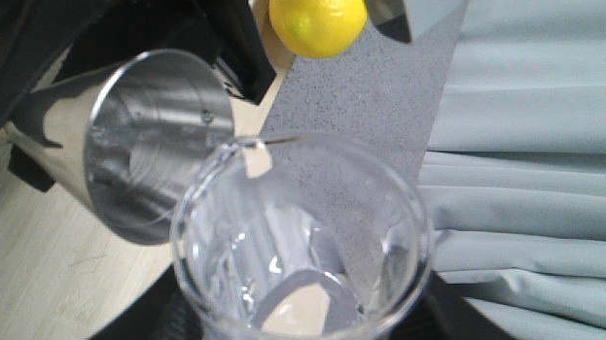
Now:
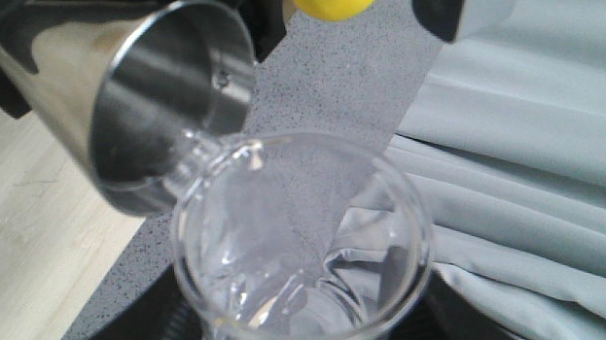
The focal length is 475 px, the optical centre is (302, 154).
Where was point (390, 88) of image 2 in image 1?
[409, 108]
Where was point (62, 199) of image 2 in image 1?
[114, 271]
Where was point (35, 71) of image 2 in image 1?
[47, 144]
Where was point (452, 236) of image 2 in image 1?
[509, 239]
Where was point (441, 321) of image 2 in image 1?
on the gripper
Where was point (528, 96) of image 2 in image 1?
[551, 84]
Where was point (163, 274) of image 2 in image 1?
on the gripper
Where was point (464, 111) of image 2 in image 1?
[490, 113]
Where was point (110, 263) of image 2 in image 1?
hidden
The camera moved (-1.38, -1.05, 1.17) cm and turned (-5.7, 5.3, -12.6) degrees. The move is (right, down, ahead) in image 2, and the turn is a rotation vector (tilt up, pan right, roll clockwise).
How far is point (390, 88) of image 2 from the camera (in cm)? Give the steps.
Same point in image 1: (409, 108)
Lens distortion: small
Without the rotation = (409, 108) rotated by (5.7, -5.3, 12.6) degrees = (377, 81)
Parallax in x = 377 - 390 = -13 px
Pixels from centre = 377 - 302 = 75 px
Depth = (focal length * move right - pixels from centre * move ahead) / parallax = (475 * (-1.38) - 75 * 1.17) / (-13) = (-655.5 - 87.75) / (-13) = -743.25 / (-13) = 57.2 cm
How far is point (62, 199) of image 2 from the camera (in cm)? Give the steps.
Same point in image 1: (114, 271)
Lens distortion: small
Without the rotation = (114, 271) rotated by (5.7, -5.3, 12.6) degrees = (48, 177)
Parallax in y = 177 - 199 = -22 px
Pixels from centre = 177 - 154 = 23 px
Depth = (focal length * move down - pixels from centre * move ahead) / parallax = (475 * (-1.05) - 23 * 1.17) / (-22) = (-498.75 - 26.91) / (-22) = -525.66 / (-22) = 23.9 cm
